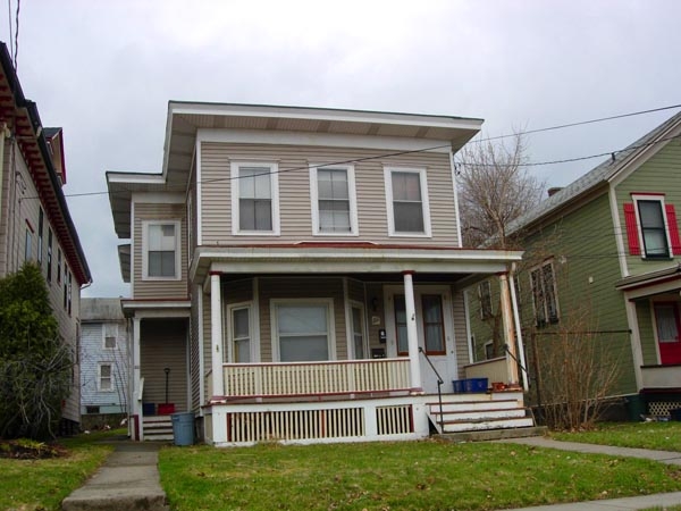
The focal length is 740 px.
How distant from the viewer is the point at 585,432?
1348 centimetres

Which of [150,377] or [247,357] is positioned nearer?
[247,357]

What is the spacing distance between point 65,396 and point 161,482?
4944 millimetres

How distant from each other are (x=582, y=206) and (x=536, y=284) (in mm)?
3113

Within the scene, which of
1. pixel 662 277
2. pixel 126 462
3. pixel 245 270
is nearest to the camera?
pixel 126 462

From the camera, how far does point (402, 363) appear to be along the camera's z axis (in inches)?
562

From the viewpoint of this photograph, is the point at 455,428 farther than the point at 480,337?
No

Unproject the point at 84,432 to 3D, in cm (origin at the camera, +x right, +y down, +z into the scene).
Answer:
(-1085, 748, 3138)

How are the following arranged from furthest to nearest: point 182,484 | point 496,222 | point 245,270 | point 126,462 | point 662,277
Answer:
point 496,222 → point 662,277 → point 245,270 → point 126,462 → point 182,484

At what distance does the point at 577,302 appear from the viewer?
822 inches

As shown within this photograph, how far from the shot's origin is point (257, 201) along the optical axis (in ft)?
53.4

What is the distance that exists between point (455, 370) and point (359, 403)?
357cm

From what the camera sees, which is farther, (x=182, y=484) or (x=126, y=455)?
(x=126, y=455)

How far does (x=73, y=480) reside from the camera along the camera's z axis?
857 cm

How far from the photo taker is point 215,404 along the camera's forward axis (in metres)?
13.2

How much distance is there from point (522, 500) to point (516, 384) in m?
7.20

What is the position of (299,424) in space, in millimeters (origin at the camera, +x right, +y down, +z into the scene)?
(-762, 3102, 13617)

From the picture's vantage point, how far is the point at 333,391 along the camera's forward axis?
1393 centimetres

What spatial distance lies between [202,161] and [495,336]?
10.4 m

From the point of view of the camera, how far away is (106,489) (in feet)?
26.2

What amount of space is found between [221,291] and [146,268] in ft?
14.8

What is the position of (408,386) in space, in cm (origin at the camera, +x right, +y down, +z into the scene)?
(129, 251, 1416)

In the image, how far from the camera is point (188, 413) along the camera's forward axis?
15.3m
